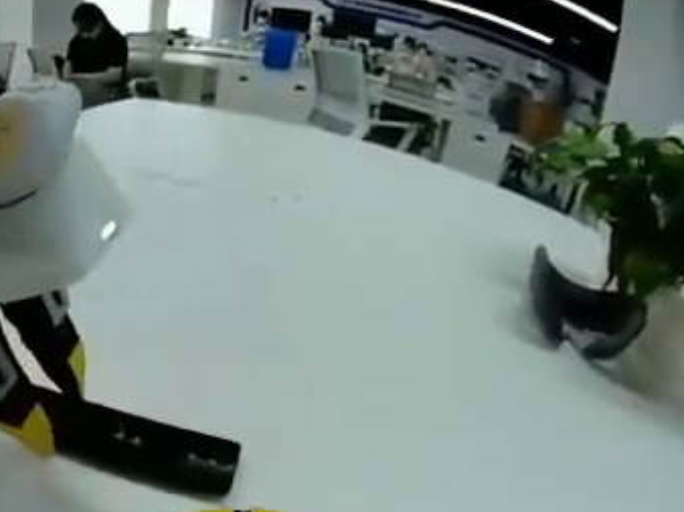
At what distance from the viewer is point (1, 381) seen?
146 millimetres

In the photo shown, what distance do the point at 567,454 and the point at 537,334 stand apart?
0.176m

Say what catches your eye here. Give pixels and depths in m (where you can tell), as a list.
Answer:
- potted plant (668, 217)
- dark headset (581, 312): 0.484 m

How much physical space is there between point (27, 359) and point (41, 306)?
103 millimetres

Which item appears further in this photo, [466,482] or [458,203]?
[458,203]

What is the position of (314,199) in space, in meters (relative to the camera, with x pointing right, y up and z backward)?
(-0.040, 0.086, -0.648)

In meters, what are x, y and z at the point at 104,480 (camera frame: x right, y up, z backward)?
(-0.129, -0.128, -0.189)

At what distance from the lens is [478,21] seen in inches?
171.13

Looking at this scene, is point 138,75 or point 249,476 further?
point 138,75

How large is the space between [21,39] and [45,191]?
381.8 centimetres

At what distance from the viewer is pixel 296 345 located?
345mm

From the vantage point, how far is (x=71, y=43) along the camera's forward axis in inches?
75.64

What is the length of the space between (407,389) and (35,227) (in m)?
0.295

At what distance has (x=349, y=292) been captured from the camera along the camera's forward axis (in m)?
0.437

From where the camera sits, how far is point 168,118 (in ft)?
3.179

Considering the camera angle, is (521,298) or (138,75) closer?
(521,298)

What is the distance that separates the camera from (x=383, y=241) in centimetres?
56.8

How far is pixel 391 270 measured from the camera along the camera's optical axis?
504 millimetres
